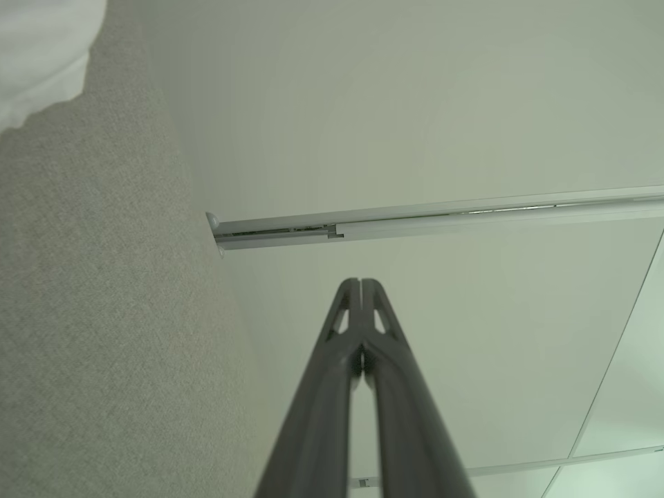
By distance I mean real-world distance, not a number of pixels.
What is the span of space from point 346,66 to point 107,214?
49.9cm

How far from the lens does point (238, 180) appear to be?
2.282 ft

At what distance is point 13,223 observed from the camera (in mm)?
162

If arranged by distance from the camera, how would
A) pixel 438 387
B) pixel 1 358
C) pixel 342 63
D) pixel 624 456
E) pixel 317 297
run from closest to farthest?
pixel 1 358 < pixel 342 63 < pixel 317 297 < pixel 438 387 < pixel 624 456

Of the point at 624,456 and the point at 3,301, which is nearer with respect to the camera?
the point at 3,301

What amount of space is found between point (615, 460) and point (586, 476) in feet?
0.42

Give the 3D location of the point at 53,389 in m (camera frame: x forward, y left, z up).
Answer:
(0.168, 0.134, -0.068)

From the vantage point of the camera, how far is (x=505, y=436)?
105.9 cm

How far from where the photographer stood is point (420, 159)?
66.7cm

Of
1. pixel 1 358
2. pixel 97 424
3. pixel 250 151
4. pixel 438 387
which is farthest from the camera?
pixel 438 387

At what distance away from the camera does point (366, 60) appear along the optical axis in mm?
588

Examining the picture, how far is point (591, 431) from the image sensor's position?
1.04 metres

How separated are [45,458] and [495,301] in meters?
0.85

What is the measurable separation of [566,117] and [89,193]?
0.76m

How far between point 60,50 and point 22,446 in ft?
0.53

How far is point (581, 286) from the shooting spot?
0.78 meters

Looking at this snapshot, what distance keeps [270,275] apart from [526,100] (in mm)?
633

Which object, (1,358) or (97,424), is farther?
(97,424)

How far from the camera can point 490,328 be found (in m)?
0.85

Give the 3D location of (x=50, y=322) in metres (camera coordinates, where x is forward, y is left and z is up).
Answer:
(0.173, 0.137, -0.036)

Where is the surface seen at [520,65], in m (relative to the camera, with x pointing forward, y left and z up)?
(0.579, -0.337, 0.331)

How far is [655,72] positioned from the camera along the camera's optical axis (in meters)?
0.57
